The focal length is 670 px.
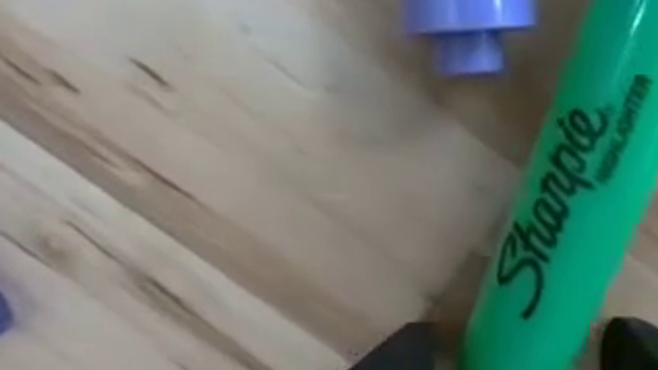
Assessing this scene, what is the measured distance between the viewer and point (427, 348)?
0.09 meters

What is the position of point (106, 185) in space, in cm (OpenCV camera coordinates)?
(-2.9, 0.0, 9.8)

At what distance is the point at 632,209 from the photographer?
7.4 cm

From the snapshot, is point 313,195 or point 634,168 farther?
point 313,195

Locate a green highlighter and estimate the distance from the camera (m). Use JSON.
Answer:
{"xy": [592, 189], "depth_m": 0.074}

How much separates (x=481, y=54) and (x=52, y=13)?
54mm

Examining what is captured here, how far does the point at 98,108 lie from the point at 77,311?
0.03 metres

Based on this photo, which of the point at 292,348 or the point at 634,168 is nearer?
the point at 634,168

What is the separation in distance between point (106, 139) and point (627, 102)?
0.07 m

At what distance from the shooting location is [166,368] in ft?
0.34

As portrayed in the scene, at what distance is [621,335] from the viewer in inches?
3.47

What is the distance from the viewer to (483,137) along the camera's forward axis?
8.6 cm

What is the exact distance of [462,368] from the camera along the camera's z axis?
0.291 ft

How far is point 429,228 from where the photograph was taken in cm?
9.0

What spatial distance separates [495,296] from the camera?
8.4 centimetres

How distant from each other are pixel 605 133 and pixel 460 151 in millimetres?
20

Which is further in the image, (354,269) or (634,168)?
(354,269)

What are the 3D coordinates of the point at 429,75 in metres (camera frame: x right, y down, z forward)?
(0.013, -0.014, 0.086)
